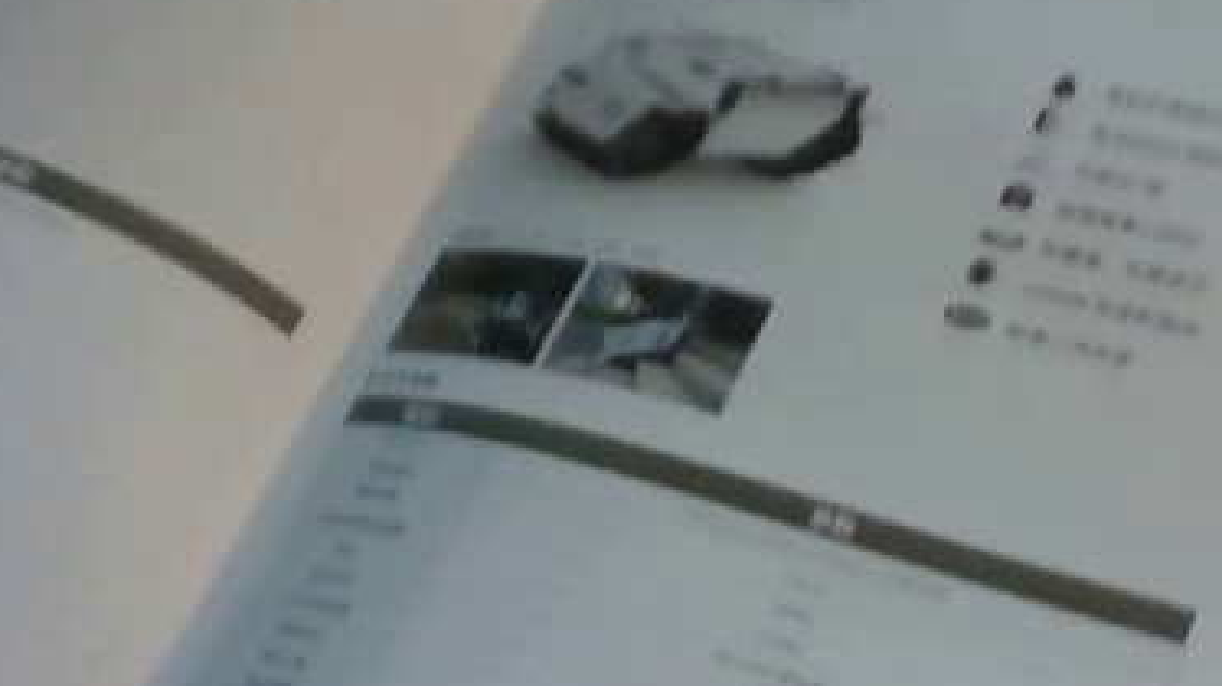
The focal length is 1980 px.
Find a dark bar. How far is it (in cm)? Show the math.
Pixel: (834, 524)
Edges: (362, 399), (1189, 620)
Size in the image = √((1189 - 362)² + (620 - 399)²) = 856 px
Real size ≈ 17.4 cm
Depth = focal length · real size / size in the image = 1980 · 17.4 / 856 = 40.2 cm
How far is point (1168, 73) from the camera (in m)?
0.42
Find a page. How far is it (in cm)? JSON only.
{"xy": [63, 76], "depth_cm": 43.9}
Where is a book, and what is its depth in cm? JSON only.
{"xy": [560, 462], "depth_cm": 39.3}
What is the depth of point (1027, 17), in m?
0.43
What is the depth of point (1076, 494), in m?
0.37
